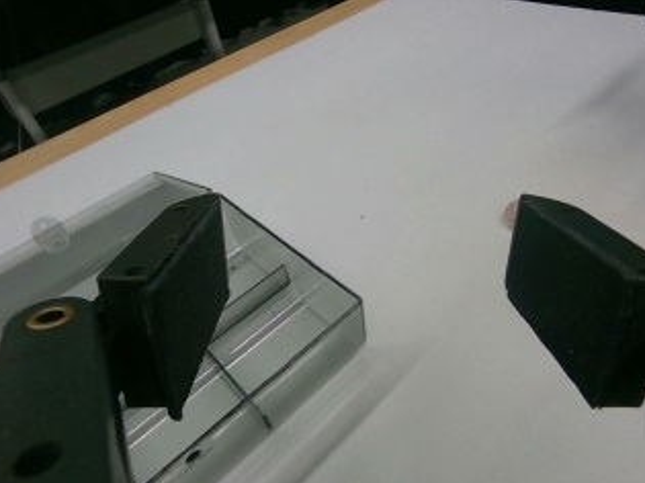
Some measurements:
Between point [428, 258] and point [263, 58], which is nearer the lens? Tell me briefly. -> Of the two, point [263, 58] and point [428, 258], the one nearest the camera is point [428, 258].
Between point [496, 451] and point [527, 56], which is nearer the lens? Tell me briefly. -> Of the two, point [527, 56] and point [496, 451], the one nearest the camera is point [496, 451].
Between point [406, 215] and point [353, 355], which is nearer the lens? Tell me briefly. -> Of the two, point [353, 355] and point [406, 215], the one nearest the camera is point [353, 355].
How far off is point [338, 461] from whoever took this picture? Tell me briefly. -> In camera coordinates, point [338, 461] has a depth of 19.4 cm.
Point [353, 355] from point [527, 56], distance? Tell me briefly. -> The estimated distance from point [527, 56] to point [353, 355] is 37.3 cm.
